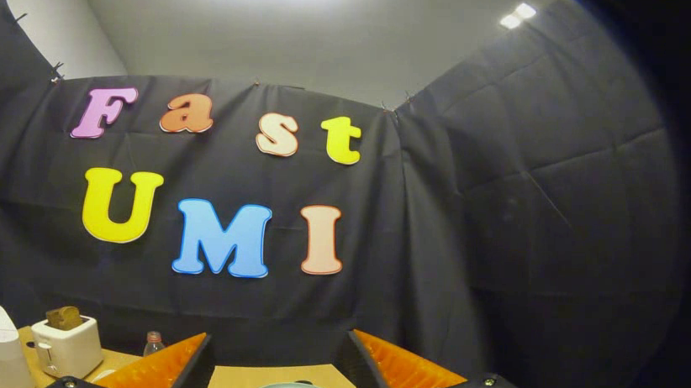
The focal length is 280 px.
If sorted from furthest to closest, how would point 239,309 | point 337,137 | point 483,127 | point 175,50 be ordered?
point 175,50 → point 337,137 → point 483,127 → point 239,309

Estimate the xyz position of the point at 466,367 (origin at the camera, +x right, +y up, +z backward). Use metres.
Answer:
(0.439, -0.586, -0.628)

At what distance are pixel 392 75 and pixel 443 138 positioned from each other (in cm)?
171.2

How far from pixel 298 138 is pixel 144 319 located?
104.0cm

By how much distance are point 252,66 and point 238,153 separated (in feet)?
6.21

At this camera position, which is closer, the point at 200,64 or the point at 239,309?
the point at 239,309

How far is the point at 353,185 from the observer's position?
3.852 ft

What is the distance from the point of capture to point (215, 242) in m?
0.85

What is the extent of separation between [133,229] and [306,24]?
2182 millimetres

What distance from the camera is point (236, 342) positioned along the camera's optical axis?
749 millimetres

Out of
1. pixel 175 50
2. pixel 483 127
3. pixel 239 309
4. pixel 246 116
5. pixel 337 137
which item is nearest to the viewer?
pixel 239 309

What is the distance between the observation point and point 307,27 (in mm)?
1902

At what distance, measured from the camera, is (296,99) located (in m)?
1.25

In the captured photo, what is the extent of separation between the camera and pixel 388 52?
2173 mm

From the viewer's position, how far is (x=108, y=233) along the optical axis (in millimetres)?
677

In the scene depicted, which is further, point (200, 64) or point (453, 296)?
point (200, 64)

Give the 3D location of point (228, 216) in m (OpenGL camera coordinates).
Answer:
(-0.420, -0.088, -0.907)

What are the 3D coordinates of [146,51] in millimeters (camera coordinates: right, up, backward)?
(-1845, 1778, -1832)

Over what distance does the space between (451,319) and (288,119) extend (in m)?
1.12

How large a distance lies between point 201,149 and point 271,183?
0.33m

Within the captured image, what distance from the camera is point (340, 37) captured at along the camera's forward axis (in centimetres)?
202.5

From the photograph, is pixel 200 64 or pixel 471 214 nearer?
pixel 471 214

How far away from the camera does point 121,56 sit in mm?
1758
